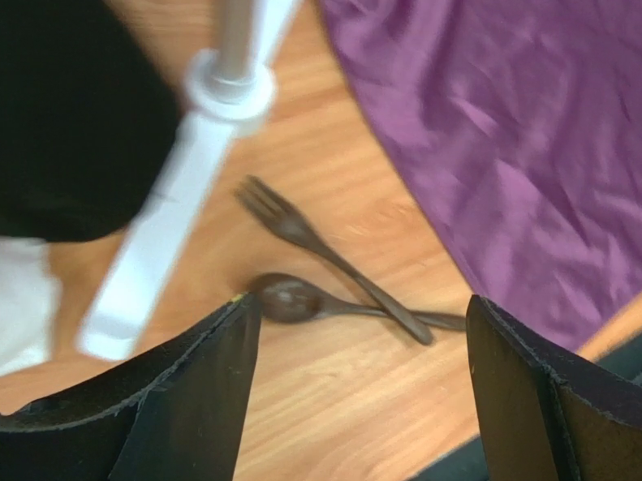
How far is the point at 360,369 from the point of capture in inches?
13.69

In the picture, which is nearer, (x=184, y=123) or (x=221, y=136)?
(x=184, y=123)

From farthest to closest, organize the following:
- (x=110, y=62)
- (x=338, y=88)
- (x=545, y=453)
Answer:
(x=338, y=88) > (x=110, y=62) > (x=545, y=453)

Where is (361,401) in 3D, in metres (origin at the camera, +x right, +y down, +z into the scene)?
(0.027, 0.105, 0.343)

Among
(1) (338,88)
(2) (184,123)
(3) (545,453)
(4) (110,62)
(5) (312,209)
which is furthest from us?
(1) (338,88)

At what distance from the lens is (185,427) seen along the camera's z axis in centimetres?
9.0

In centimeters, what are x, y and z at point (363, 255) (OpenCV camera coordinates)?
(3.0, 1.1, 36.8)

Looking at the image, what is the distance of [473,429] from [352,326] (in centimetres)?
11.1

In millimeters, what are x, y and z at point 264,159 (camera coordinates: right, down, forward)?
(-39, -56, 370)

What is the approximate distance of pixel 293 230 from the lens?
0.357 metres

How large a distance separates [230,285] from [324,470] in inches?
5.12

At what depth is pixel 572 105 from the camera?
0.449m

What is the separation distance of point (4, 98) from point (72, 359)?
225 millimetres

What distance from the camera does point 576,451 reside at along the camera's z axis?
0.070 m

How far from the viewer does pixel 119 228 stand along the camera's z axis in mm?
184

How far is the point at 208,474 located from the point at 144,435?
0.112 ft

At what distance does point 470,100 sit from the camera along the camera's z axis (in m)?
0.424

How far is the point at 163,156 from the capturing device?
0.192 meters

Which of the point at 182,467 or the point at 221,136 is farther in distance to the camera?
the point at 221,136

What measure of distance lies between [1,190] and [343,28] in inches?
12.79

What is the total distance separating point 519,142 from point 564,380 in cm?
38.0

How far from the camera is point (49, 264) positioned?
32.2cm

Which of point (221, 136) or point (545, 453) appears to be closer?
point (545, 453)
